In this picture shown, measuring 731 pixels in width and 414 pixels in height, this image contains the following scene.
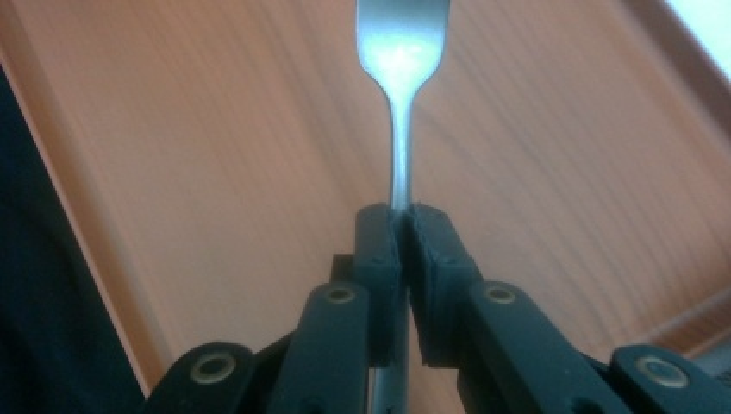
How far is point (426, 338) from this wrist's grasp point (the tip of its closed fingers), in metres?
0.042

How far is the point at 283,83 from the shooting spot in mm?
180

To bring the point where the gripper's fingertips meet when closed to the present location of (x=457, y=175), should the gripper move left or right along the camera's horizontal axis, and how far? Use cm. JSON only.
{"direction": "right", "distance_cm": 3.3}

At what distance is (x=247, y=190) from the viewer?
17.5 cm

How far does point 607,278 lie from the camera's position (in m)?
0.157

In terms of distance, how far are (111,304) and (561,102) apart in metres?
0.222

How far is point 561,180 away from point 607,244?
3.3 cm

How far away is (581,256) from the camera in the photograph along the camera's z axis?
0.525ft

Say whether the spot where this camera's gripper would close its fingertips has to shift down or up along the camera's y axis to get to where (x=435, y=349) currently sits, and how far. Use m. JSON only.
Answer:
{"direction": "down", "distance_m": 0.022}

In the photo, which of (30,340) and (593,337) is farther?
(30,340)

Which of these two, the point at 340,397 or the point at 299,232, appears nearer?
the point at 340,397

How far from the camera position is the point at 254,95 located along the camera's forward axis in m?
0.180

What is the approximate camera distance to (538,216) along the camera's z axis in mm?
164

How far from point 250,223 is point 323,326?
121 millimetres

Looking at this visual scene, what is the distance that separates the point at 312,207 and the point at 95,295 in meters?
0.110

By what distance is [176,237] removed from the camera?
176 millimetres

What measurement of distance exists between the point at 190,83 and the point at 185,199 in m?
0.057

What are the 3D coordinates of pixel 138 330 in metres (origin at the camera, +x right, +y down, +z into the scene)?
(-0.102, 0.056, 0.168)

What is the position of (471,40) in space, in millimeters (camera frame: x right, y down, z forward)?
(50, -78, 176)

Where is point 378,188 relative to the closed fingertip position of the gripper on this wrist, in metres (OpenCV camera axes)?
(-0.003, -0.015, 0.058)

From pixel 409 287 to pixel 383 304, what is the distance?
1.6 cm

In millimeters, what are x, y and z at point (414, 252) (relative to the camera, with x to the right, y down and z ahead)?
(12, 11, 88)

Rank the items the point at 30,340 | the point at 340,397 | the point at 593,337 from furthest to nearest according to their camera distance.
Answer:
the point at 30,340 > the point at 593,337 > the point at 340,397

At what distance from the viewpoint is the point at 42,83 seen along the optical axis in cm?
18.9

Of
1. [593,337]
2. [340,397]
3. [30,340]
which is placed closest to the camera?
[340,397]

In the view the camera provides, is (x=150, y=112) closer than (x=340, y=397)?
No

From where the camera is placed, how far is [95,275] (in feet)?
0.555
